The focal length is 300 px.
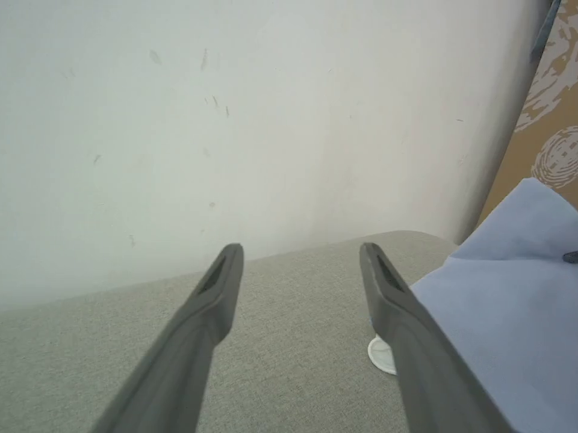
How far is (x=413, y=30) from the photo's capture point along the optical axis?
0.553 m

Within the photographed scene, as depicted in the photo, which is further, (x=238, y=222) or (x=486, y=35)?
(x=486, y=35)

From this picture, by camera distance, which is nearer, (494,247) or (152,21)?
(494,247)

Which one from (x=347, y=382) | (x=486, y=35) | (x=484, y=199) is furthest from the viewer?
(x=484, y=199)

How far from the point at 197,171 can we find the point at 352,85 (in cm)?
32.0

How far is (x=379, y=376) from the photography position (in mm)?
237

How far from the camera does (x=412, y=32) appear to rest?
553 mm

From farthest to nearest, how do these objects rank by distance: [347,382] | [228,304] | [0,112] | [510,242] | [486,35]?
[486,35] → [0,112] → [510,242] → [347,382] → [228,304]

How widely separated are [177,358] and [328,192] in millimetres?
579

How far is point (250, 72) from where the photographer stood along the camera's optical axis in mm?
444

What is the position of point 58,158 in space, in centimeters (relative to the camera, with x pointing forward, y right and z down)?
(38.5, -28.9, -7.3)

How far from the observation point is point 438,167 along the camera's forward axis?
2.595ft

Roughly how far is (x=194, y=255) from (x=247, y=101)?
27.8 centimetres

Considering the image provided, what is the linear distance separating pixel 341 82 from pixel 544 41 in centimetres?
70.6

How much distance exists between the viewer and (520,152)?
808 millimetres

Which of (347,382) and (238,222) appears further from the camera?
(238,222)

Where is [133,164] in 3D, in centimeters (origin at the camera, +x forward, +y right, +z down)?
(43.0, -21.7, -7.3)

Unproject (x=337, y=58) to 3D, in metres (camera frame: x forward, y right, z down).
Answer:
(0.502, 0.083, -0.276)

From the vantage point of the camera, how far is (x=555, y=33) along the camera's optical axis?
0.683 metres

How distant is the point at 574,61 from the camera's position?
66.3cm

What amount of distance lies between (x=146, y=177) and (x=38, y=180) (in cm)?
12.4

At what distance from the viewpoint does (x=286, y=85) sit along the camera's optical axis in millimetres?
481

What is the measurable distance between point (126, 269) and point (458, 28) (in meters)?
0.816
